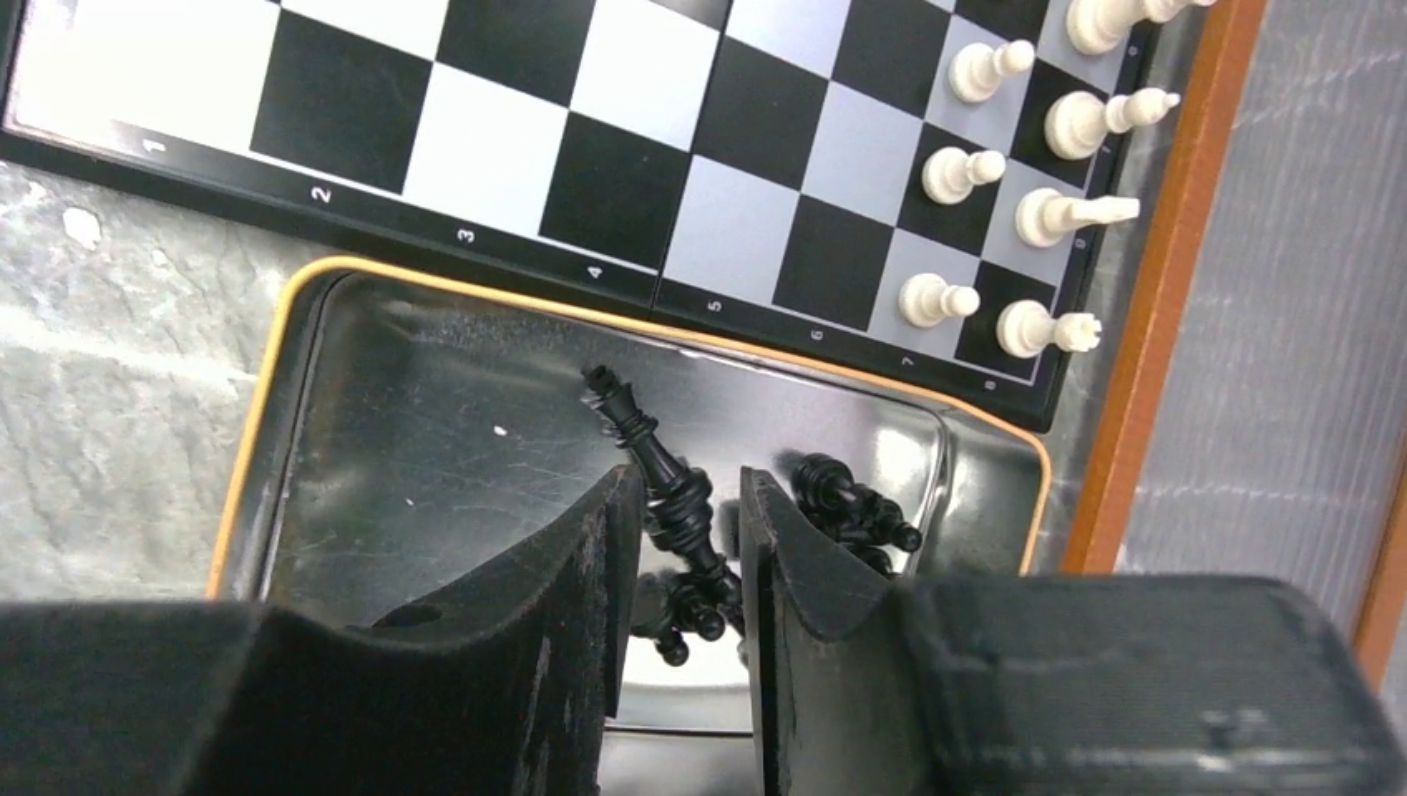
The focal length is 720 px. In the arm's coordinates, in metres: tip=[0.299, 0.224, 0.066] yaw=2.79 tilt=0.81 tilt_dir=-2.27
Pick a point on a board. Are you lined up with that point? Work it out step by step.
Board: pixel (647, 153)
Going straight down, the gripper lands at: (634, 442)
Offset right in the picture ~ 0.003 m
Offset up in the picture ~ 0.075 m
Picture right, in the arm's axes = (cos(yaw), sin(yaw)) = (cos(2.79), sin(2.79)) = (-0.939, 0.344)
Picture up, in the arm's axes = (-sin(yaw), cos(yaw)) = (-0.344, -0.939)
Move = offset right * picture right + offset up * picture up = 0.003 * (-0.939, 0.344) + 0.075 * (-0.344, -0.939) = (-0.029, -0.069) m
Goal = tip + move = (0.299, 0.224) + (-0.029, -0.069) = (0.270, 0.155) m
Length of the move = sqrt((-0.029)**2 + (-0.069)**2) = 0.075 m
Lined up (within 0.02 m)? 0.075 >= 0.02, so no
